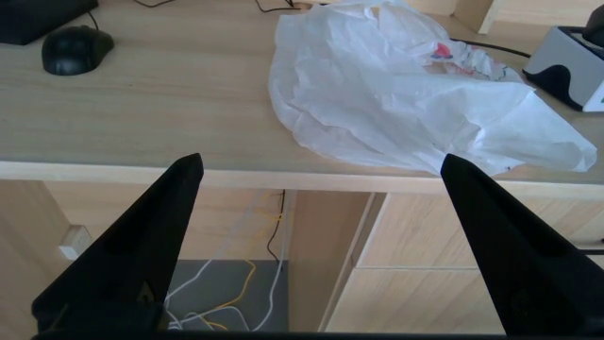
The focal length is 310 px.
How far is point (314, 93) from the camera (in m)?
0.306
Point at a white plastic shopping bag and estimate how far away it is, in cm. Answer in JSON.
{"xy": [396, 85], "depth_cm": 21.4}
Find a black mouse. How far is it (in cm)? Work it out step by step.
Pixel: (76, 47)
Opposite edges: (43, 66), (105, 33)
Apparent span = sqrt((105 - 43)^2 + (66 - 33)^2) = 70 px
True span: about 7.9 cm
Depth = focal length * true span / apparent span = 310 * 7.9 / 70 = 35.0 cm
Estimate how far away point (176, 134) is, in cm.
29.5
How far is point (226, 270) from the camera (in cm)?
119.4
